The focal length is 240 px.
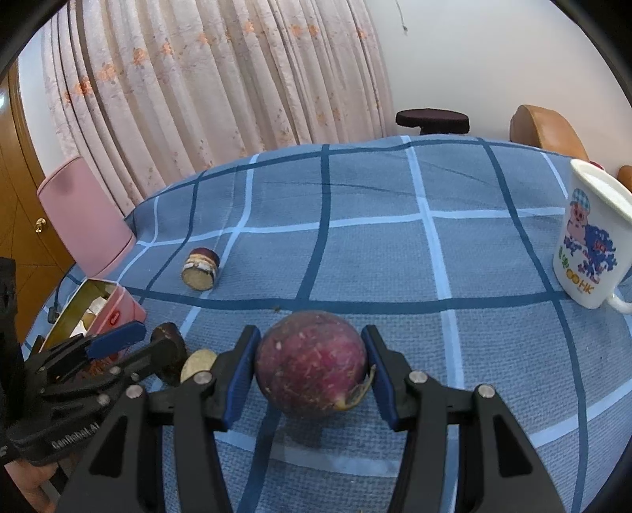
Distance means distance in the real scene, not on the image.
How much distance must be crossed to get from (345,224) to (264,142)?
122.1cm

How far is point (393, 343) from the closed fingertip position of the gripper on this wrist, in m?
0.052

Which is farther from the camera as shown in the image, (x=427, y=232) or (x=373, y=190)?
(x=373, y=190)

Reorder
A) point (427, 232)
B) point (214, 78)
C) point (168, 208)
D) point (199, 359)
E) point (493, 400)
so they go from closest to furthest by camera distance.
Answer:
1. point (493, 400)
2. point (199, 359)
3. point (427, 232)
4. point (168, 208)
5. point (214, 78)

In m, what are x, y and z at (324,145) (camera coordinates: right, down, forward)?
(0.021, -0.164, 0.285)

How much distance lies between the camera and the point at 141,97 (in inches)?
25.42

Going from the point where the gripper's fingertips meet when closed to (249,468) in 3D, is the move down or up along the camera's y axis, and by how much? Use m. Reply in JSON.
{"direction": "down", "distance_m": 0.075}

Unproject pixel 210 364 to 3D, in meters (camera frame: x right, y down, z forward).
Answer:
(-0.056, 0.054, 0.124)

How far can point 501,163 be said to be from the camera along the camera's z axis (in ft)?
0.627

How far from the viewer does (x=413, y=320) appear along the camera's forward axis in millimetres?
144

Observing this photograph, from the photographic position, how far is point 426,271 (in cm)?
16.9

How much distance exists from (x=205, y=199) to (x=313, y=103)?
1.391 m

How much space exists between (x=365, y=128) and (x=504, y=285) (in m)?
2.023

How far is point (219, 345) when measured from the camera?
0.170 meters

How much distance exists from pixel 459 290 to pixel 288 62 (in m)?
1.531

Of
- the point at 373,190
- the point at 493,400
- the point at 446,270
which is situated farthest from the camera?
the point at 373,190

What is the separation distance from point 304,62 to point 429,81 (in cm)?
125.5

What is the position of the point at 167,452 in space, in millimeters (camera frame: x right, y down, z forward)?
(-90, 116, 101)

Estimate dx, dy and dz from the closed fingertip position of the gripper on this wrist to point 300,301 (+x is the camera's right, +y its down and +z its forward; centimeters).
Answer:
(-0.8, -1.3, 5.3)

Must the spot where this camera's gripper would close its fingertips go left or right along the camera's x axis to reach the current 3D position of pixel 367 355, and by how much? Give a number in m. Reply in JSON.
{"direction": "right", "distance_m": 0.024}

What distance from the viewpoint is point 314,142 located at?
1.415 m

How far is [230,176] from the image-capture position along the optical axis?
31.7 cm

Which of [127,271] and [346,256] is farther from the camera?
[127,271]

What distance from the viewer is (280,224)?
268mm

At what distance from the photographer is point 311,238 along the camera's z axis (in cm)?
23.9

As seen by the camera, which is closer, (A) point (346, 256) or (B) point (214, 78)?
(A) point (346, 256)

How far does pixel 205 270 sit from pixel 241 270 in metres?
0.036
